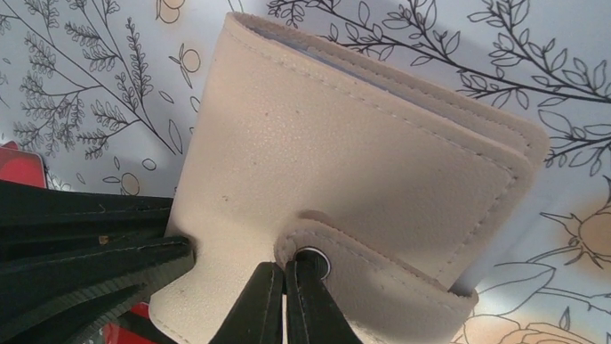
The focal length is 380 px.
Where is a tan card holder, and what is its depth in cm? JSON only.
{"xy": [352, 162], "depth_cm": 8.2}
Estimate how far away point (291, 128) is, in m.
0.09
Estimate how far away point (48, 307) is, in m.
0.09
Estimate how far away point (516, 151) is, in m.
0.07
